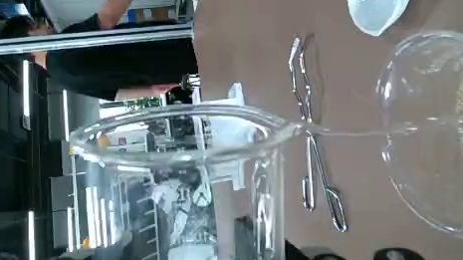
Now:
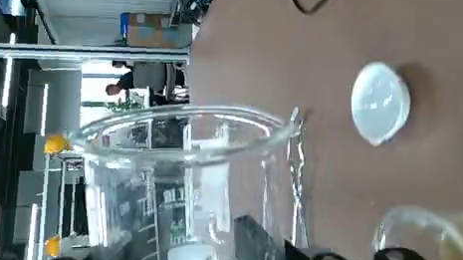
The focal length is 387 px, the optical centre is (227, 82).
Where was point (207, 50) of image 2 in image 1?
[208, 16]
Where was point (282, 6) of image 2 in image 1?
out of view
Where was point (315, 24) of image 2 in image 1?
out of view
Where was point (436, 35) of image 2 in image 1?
out of view
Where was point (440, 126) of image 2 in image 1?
out of view
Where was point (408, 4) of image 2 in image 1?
out of view
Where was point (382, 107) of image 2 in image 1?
out of view
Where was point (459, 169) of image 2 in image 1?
out of view
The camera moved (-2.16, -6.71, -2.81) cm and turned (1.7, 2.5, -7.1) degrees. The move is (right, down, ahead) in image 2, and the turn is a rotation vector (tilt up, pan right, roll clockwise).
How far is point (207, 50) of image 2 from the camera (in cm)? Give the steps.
In image 1: (208, 16)
Lens distortion: small
Without the rotation = (208, 16) rotated by (-1.7, -2.5, 7.1) degrees = (199, 25)
Parallax in y = 25 - 50 = -25 px
Pixels from centre = 25 - 82 = -57 px
Depth = (focal length · move down - pixels from centre · move ahead) / parallax = (387 · (-6.71) - (-57) · (-2.81)) / (-25) = (-2596.77 - 160.17) / (-25) = -2756.94 / (-25) = 110.3 cm
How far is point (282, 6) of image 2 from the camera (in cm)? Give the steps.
In image 1: out of view, so can't triangulate
Estimated depth ≈ 59.5 cm
